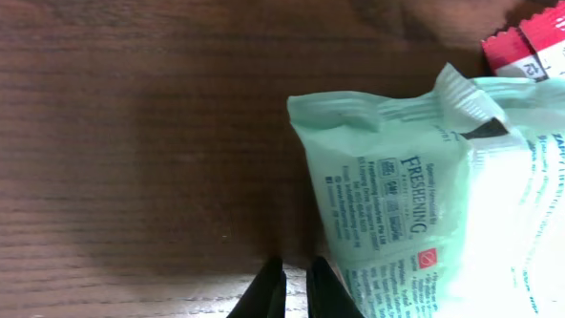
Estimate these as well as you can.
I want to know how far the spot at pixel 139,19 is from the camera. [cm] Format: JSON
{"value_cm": 8.4}

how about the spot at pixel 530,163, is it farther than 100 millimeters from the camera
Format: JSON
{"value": false}

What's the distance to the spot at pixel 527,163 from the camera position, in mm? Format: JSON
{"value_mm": 67}

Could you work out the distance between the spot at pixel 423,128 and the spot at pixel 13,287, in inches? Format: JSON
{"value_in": 4.8}

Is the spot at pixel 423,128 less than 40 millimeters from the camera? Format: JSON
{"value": false}

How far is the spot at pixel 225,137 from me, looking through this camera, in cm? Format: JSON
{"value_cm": 9.2}

